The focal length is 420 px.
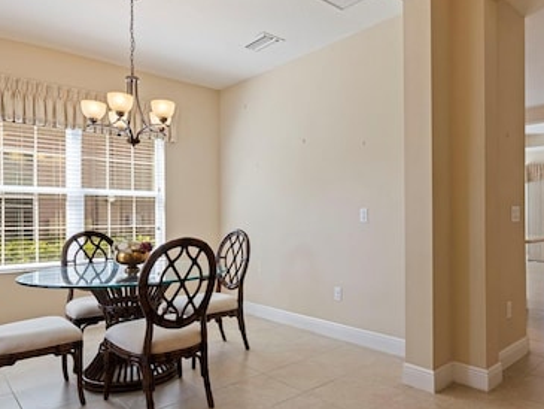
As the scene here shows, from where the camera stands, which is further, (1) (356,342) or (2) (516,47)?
(1) (356,342)

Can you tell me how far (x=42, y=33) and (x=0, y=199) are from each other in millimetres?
1606

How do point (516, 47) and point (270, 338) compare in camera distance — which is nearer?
point (516, 47)

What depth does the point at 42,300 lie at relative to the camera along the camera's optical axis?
4370 mm

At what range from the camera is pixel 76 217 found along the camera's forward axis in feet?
15.3

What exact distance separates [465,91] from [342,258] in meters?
1.91

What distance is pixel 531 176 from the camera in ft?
32.7

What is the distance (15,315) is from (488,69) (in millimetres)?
4632

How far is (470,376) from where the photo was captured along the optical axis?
2732 millimetres

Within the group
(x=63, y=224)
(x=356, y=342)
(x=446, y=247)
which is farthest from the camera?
(x=63, y=224)

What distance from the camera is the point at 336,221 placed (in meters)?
4.10

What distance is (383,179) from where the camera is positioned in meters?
3.66

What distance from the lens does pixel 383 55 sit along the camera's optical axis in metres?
3.64

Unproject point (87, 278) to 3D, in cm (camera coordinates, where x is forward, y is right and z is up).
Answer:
(293, -122, -50)

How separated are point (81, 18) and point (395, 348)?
3.89 meters

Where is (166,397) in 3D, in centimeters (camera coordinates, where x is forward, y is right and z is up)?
(280, -68, -127)

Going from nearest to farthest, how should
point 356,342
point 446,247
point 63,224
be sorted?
point 446,247 → point 356,342 → point 63,224

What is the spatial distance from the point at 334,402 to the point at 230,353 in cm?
130

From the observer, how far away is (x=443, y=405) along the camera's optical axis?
8.18ft

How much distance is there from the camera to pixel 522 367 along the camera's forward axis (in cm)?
301

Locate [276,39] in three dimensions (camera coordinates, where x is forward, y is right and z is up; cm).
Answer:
(407, 6, 157)

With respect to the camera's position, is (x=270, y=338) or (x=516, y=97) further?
(x=270, y=338)

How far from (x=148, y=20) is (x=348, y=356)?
335 cm
